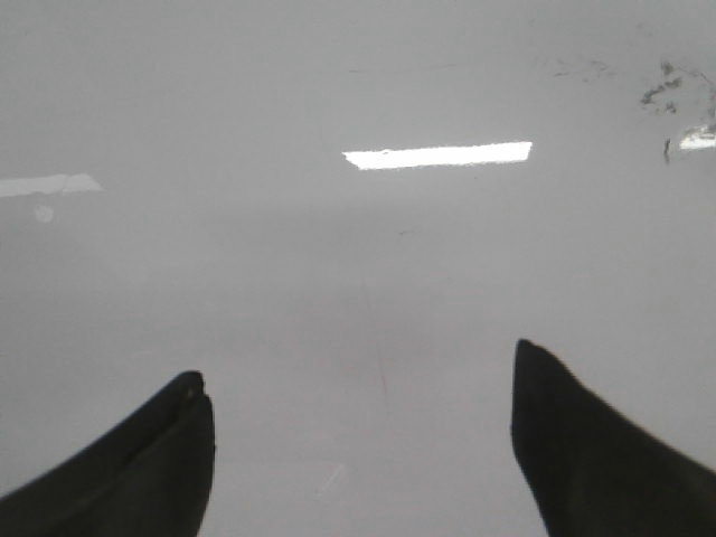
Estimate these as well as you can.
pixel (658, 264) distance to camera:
33.1 cm.
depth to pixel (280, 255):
35.0 cm.
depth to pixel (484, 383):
34.0 cm.
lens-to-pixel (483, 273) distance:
33.8 cm.
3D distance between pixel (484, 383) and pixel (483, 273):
6.8 cm.
